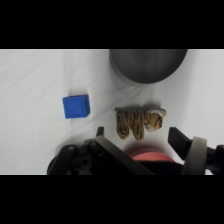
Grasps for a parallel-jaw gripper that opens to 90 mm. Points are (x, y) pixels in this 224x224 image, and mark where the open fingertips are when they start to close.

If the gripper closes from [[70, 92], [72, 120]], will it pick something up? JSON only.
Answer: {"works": true}

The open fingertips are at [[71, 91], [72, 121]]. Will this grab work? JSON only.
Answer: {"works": true}

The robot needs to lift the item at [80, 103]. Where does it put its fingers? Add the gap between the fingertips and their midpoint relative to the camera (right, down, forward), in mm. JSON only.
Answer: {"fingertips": [[74, 92], [81, 118]], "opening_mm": 75, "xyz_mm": [-95, -21, 339]}

